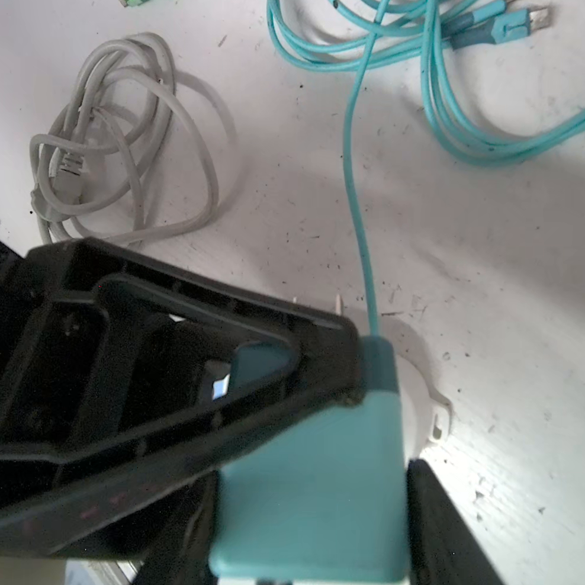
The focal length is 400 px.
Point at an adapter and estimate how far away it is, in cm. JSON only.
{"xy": [314, 476], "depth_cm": 8.0}
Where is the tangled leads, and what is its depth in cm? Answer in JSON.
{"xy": [428, 59], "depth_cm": 18.3}
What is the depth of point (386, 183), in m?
0.204
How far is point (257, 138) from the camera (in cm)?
24.0
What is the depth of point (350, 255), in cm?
21.3
